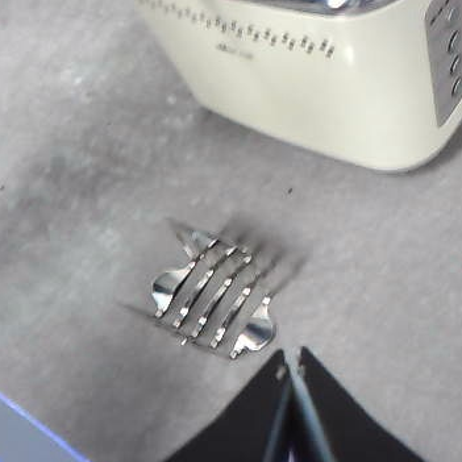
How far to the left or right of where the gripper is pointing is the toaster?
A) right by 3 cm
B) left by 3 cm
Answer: A)
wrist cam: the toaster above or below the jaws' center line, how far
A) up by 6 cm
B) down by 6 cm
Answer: A)
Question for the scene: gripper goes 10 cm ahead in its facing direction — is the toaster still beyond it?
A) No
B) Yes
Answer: B)
